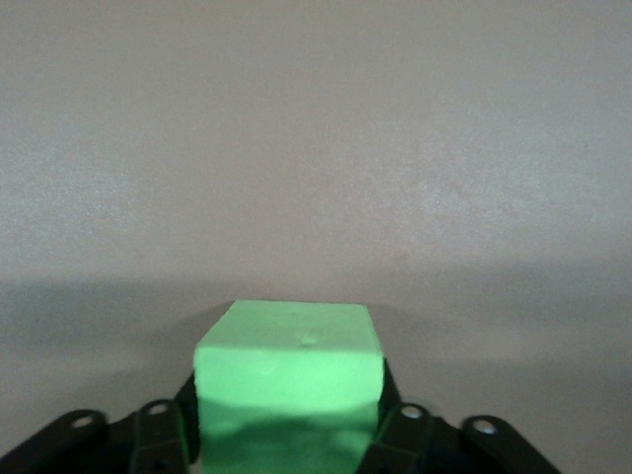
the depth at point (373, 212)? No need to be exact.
roughly 18 cm
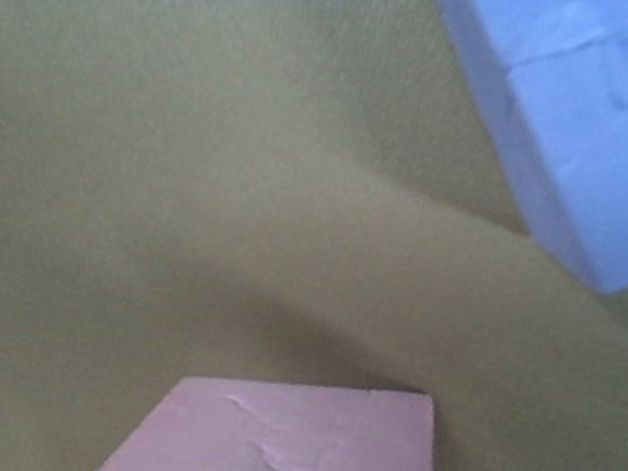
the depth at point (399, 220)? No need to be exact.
roughly 17 cm
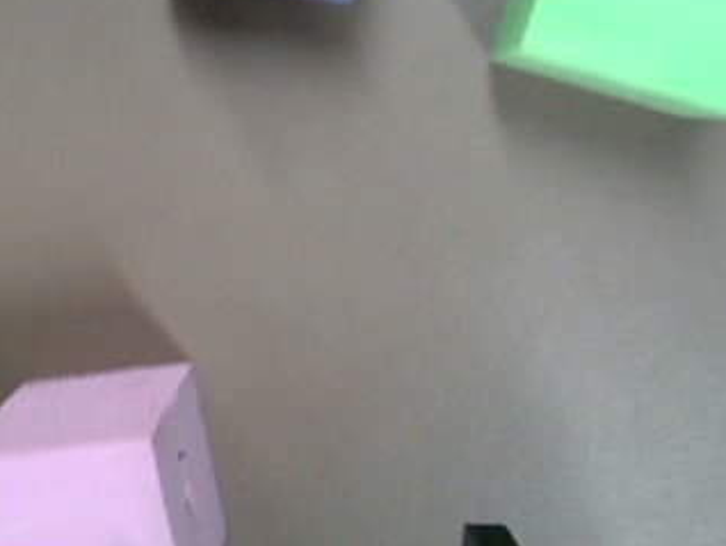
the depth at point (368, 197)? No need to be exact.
roughly 28 cm
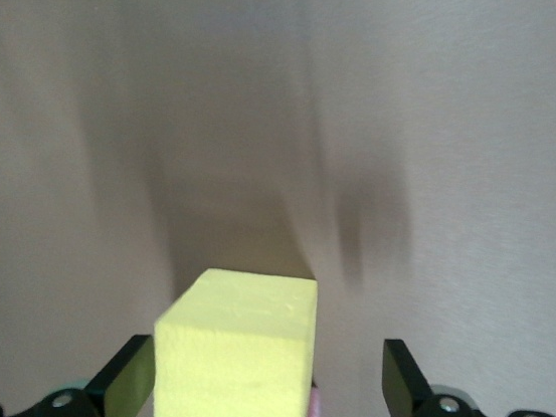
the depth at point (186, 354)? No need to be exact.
roughly 15 cm
